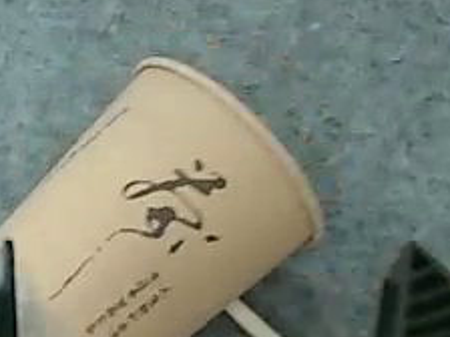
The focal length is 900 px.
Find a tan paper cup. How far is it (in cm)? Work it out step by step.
Location: (175, 203)
Endpoints: (66, 152), (204, 324)
Apparent span = √((204 − 66)² + (324 − 152)²) = 221 px
Real span ≈ 5.9 cm
Depth = focal length × real span ÷ apparent span = 900 × 5.9 ÷ 221 = 24.0 cm
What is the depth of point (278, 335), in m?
0.270
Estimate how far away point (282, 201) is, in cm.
23.2
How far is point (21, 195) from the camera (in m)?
0.288
